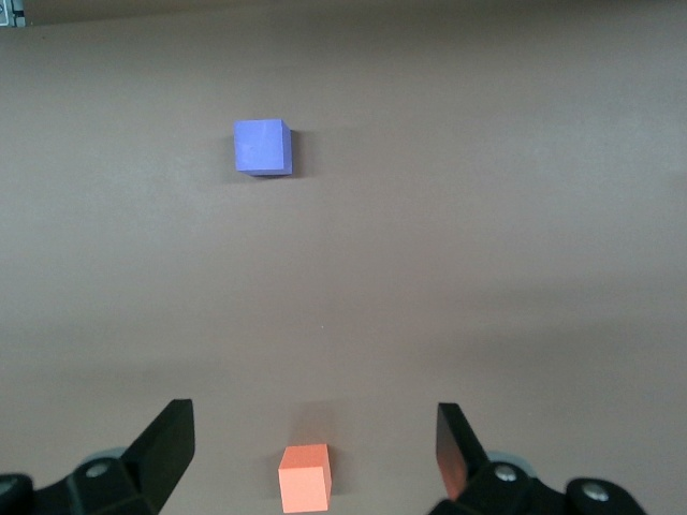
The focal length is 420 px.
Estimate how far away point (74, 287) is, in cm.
59.2
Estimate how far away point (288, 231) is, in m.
0.573
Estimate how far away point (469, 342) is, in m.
0.580
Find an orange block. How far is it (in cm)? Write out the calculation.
Pixel: (304, 467)
Edges: (279, 480), (329, 477)
Size in the image = √((329 − 279)² + (480 − 477)²) = 50 px
Real size ≈ 6.8 cm
Distance = focal length × real size ÷ size in the image = 420 × 6.8 ÷ 50 = 57.1 cm
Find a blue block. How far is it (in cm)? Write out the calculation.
Pixel: (261, 140)
Edges: (235, 147), (291, 147)
Size in the image = 291 − 235 = 56 px
Real size ≈ 6.9 cm
Distance = focal length × real size ÷ size in the image = 420 × 6.9 ÷ 56 = 51.8 cm
